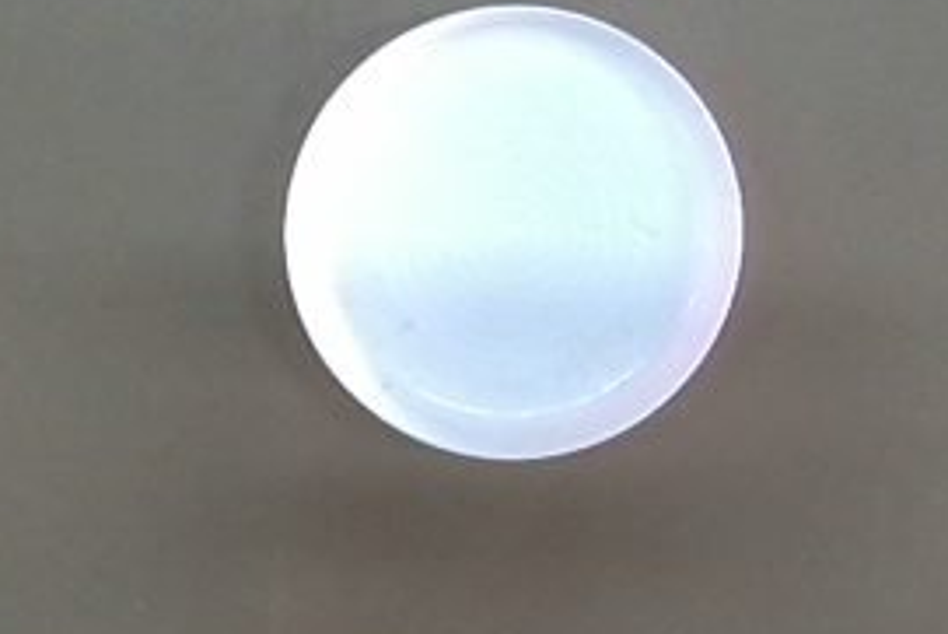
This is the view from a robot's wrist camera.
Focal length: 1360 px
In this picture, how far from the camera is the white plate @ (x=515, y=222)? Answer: 56.2 centimeters
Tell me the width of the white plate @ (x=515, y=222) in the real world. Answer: 18.5 centimeters
